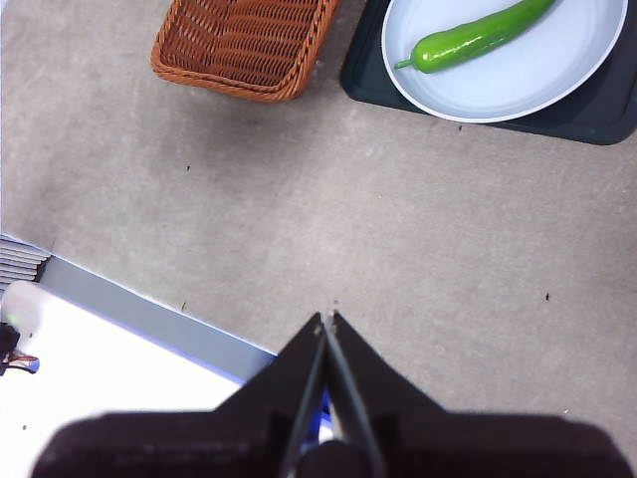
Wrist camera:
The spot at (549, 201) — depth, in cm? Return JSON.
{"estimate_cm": 37.1}
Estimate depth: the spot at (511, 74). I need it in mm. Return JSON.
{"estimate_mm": 400}
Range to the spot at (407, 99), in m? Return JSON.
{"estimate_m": 0.400}
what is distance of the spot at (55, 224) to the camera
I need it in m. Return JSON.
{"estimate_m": 0.570}
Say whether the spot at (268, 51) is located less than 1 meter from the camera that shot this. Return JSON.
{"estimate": true}
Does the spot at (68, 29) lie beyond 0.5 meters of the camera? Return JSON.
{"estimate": true}
